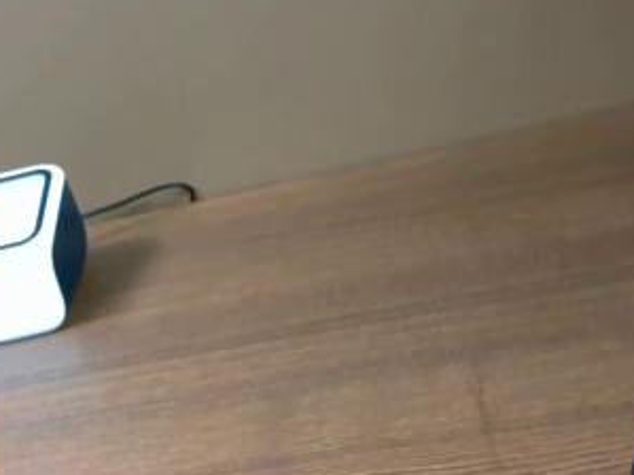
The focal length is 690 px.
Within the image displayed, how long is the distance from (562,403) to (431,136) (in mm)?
330

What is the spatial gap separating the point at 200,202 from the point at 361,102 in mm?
175

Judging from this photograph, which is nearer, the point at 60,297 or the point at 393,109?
the point at 60,297

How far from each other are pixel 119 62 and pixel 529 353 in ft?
1.326

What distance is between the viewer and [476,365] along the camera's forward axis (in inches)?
14.74

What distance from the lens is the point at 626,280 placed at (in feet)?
1.342

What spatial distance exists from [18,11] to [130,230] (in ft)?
0.684

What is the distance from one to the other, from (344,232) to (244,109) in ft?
0.506

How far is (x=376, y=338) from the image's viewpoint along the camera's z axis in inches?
16.30

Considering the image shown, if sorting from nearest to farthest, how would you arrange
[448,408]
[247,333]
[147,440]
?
[448,408] < [147,440] < [247,333]

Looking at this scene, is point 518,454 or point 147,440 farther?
point 147,440

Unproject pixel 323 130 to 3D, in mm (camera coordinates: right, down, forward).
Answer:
(5, -97, 615)

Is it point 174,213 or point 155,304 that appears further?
point 174,213

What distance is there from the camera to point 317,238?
532 millimetres

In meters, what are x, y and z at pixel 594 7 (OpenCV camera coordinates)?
(0.234, -0.194, 0.570)

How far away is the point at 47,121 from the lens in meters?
0.599

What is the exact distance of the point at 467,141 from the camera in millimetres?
626

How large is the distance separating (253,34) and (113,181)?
0.625 feet

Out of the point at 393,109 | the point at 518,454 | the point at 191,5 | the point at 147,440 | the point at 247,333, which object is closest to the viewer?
the point at 518,454

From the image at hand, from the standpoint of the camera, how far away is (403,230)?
51.6 centimetres

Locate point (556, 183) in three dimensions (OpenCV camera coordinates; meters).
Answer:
(0.182, -0.042, 0.526)

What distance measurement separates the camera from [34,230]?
1.628 ft

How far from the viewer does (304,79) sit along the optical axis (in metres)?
0.590
